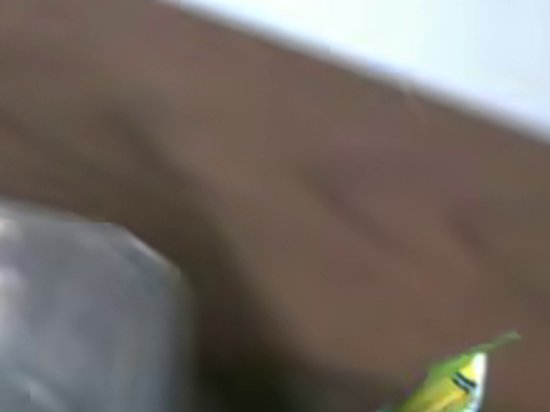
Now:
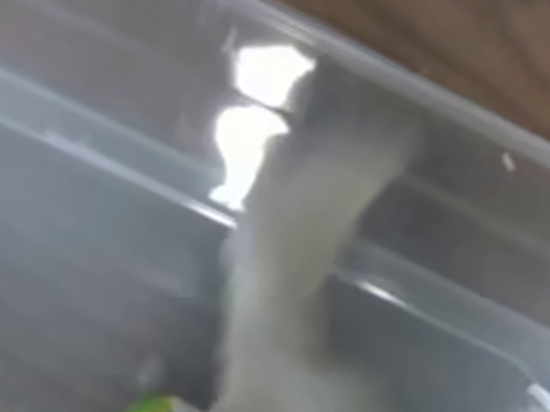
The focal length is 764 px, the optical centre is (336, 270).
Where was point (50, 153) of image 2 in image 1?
out of view
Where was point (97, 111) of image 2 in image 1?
out of view
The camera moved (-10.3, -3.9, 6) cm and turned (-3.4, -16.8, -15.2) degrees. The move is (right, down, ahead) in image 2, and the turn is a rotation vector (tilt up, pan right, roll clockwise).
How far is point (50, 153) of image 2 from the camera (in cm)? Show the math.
Same point in image 1: out of view, so can't triangulate
Depth by eye ≈ 24.9 cm
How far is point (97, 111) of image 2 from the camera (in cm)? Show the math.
Same point in image 1: out of view, so can't triangulate
Depth by eye ≈ 25.9 cm
